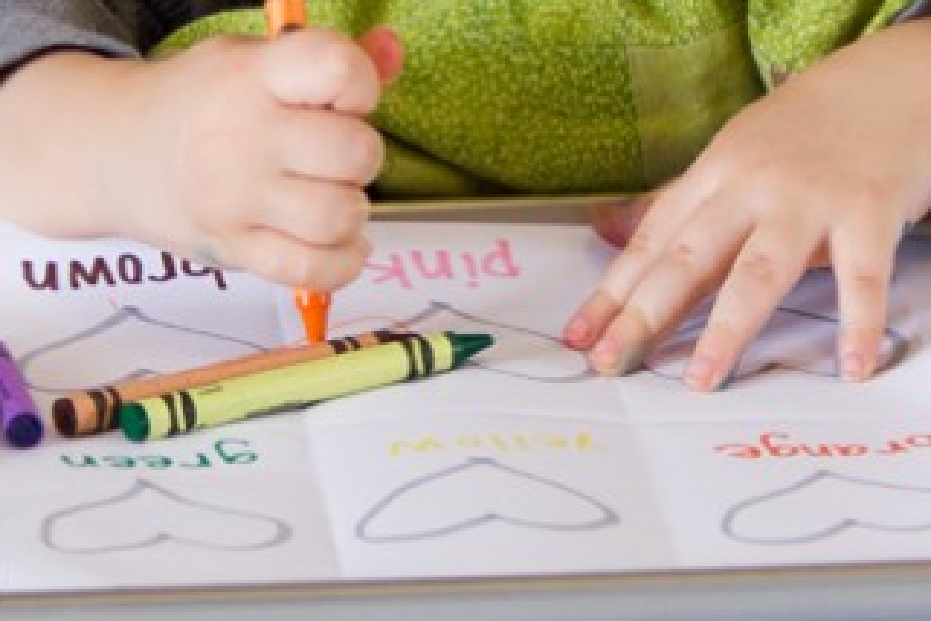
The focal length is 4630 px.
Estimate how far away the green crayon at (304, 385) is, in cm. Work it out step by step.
Opposite edges: (118, 428), (492, 341)
Physical span: about 7.9 cm
Span in the image = sqrt((492 - 118)^2 + (428 - 341)^2) = 384 px
Depth = focal length * physical span / span in the image = 4630 * 7.9 / 384 = 95.3 cm
